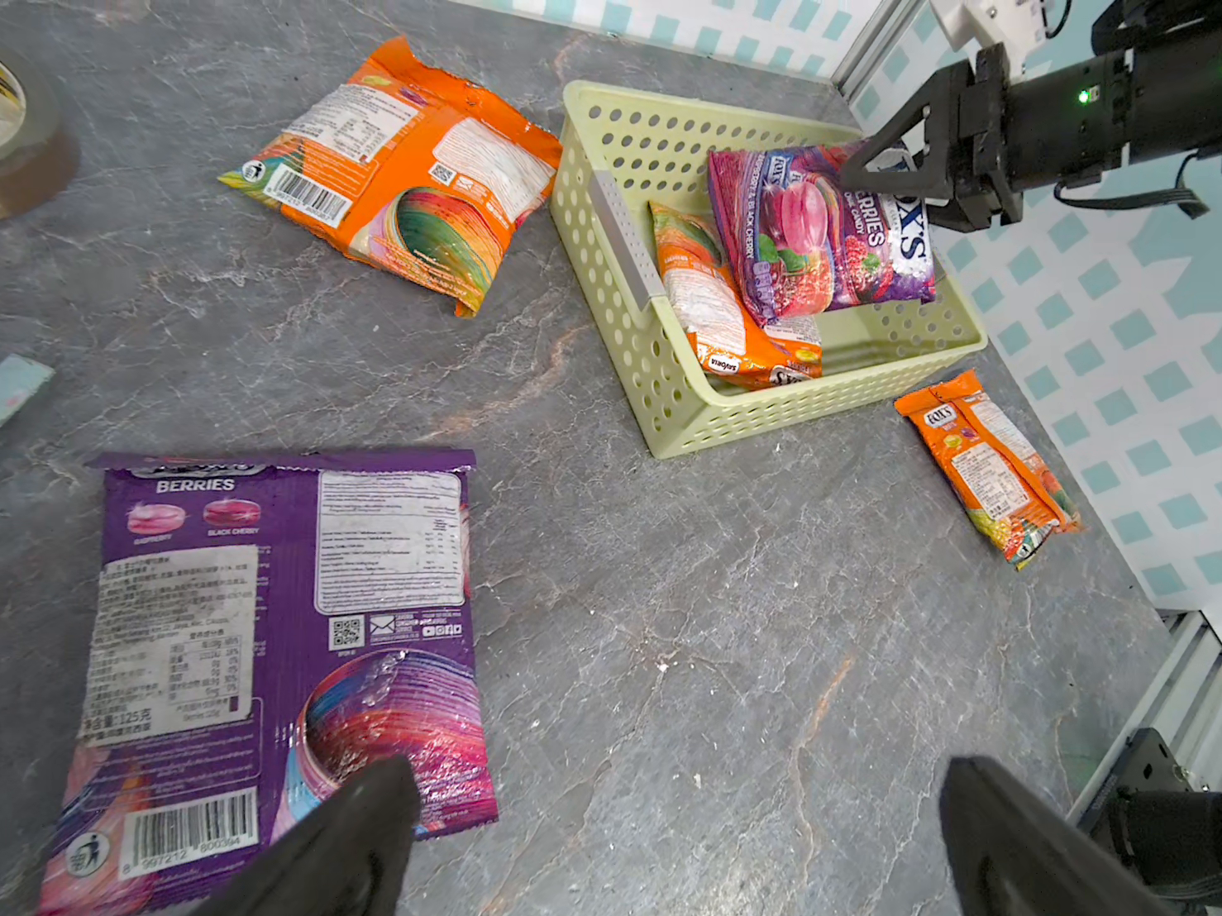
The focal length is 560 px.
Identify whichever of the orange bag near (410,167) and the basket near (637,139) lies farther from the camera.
basket

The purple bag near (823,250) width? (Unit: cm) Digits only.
13.8

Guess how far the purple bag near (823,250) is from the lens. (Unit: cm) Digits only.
37.8

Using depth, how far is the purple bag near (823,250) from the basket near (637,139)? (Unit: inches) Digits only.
5.7

